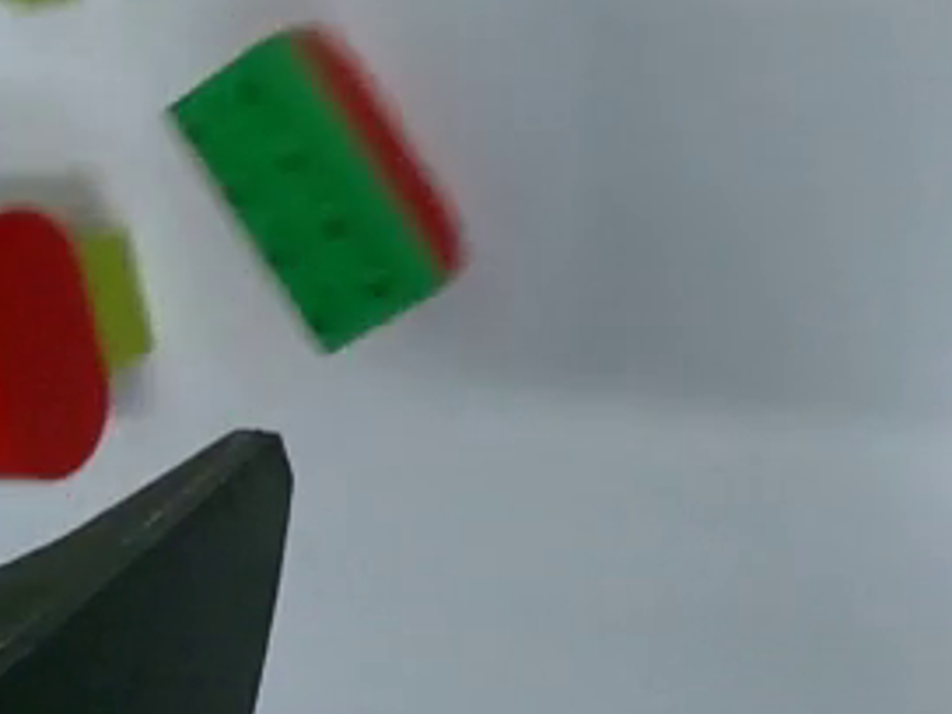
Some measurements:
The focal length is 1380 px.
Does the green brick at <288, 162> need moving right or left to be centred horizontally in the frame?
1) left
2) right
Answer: 2
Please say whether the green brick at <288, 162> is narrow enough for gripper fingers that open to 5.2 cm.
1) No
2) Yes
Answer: 2
